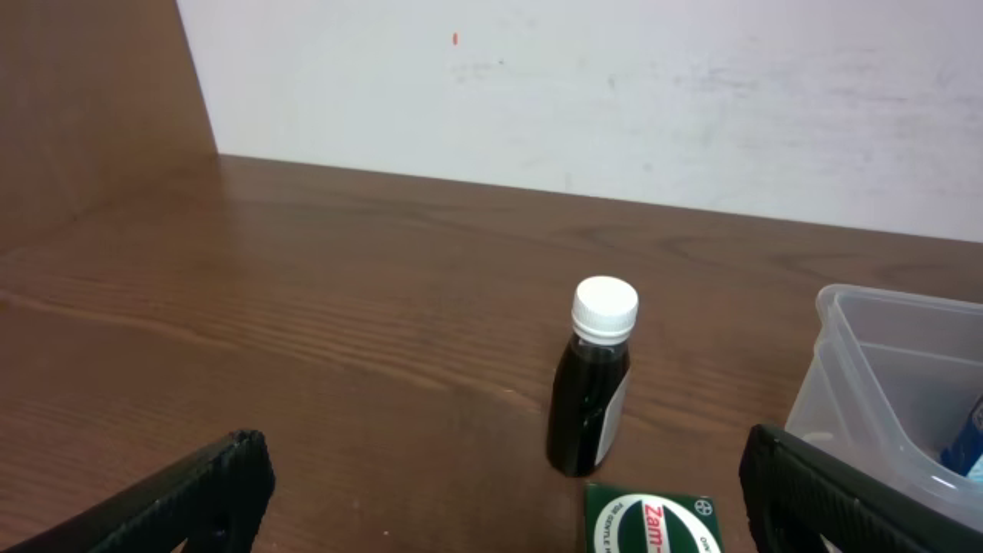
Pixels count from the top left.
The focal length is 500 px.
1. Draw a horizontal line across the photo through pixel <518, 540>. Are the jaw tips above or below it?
above
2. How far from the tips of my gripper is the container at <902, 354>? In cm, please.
approximately 28.0 cm
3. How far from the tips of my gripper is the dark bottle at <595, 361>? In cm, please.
approximately 15.4 cm
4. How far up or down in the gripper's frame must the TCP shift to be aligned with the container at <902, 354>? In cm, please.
8.2 cm down
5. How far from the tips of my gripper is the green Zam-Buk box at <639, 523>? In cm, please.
approximately 16.8 cm
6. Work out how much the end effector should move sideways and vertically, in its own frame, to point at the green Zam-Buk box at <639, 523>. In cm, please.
6.7 cm right; 12.9 cm down
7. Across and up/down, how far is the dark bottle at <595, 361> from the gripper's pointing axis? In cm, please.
4.8 cm right; 7.0 cm down
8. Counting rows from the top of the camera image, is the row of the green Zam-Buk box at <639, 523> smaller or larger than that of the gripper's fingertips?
larger
